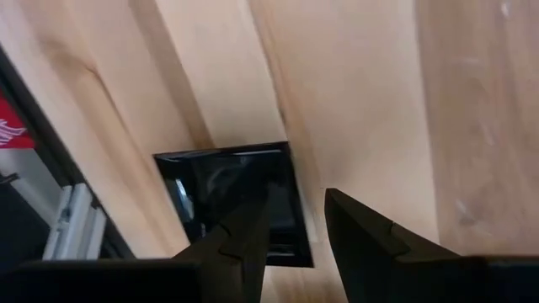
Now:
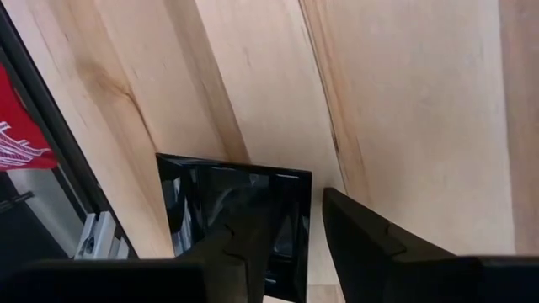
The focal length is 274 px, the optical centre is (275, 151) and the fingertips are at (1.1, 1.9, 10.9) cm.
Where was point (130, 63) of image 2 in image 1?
[93, 42]
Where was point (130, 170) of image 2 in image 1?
[101, 144]
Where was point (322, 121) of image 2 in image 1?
[269, 97]
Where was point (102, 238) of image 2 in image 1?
[79, 208]
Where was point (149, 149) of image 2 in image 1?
[116, 123]
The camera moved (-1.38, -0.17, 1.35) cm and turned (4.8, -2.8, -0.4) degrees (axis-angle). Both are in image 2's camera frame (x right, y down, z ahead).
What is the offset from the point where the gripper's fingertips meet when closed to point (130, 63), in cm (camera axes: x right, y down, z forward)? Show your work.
Same point in image 1: (93, 42)
Lens distortion: small
Without the rotation = (93, 42) rotated by (-4.8, 2.8, 0.4) degrees = (117, 69)
Disparity in x = 117 − 130 = -13 px
Pixels from centre = 117 − 275 = -158 px
Depth = (focal length × move right − pixels from centre × move ahead) / disparity = (274 × (-1.38) − (-158) × 1.35) / (-13) = (-378.12 − (-213.3)) / (-13) = -164.82 / (-13) = 12.7 cm
Right of the camera = (x − centre x) × depth / focal length = (130 − 275) × 12.7 / 274 = -6.7 cm
Down from the camera = (y − centre y) × depth / focal length = (63 − 151) × 12.7 / 274 = -4.1 cm
From the fingertips = (right, down, depth) − fingertips = (-6.7, -4.1, 12.7) − (1.1, 1.9, 10.9) = (-7.8, -6.0, 1.8) cm
Would the fingertips close on that exact spot? no
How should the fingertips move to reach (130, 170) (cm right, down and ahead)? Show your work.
Same point in image 1: (101, 144)
Lens distortion: small
Without the rotation = (101, 144) rotated by (-4.8, 2.8, 0.4) degrees = (119, 166)
Disparity in x = 119 − 130 = -11 px
Pixels from centre = 119 − 275 = -156 px
Depth = (focal length × move right − pixels from centre × move ahead) / disparity = (274 × (-1.38) − (-156) × 1.35) / (-11) = (-378.12 − (-210.6)) / (-11) = -167.52 / (-11) = 15.2 cm
Right of the camera = (x − centre x) × depth / focal length = (130 − 275) × 15.2 / 274 = -8.0 cm
Down from the camera = (y − centre y) × depth / focal length = (170 − 151) × 15.2 / 274 = 1.1 cm
From the fingertips = (right, down, depth) − fingertips = (-8.0, 1.1, 15.2) − (1.1, 1.9, 10.9) = (-9.1, -0.8, 4.3) cm
Would the fingertips close on that exact spot? no
